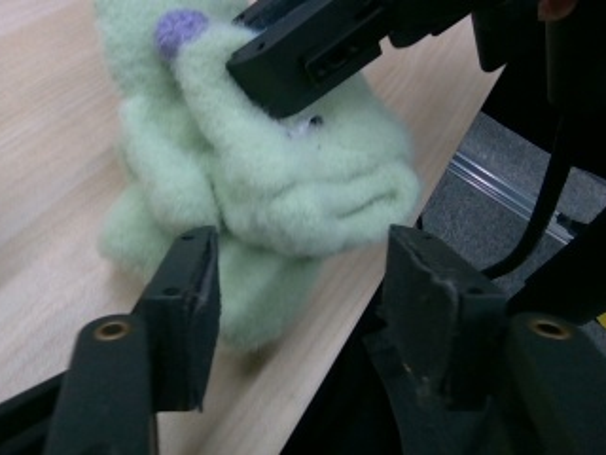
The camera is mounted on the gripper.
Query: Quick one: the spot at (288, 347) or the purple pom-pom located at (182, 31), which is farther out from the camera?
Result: spot at (288, 347)
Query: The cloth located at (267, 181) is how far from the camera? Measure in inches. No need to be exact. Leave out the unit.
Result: 4
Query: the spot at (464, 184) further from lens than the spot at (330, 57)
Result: yes
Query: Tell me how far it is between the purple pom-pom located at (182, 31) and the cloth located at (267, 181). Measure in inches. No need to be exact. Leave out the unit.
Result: 2
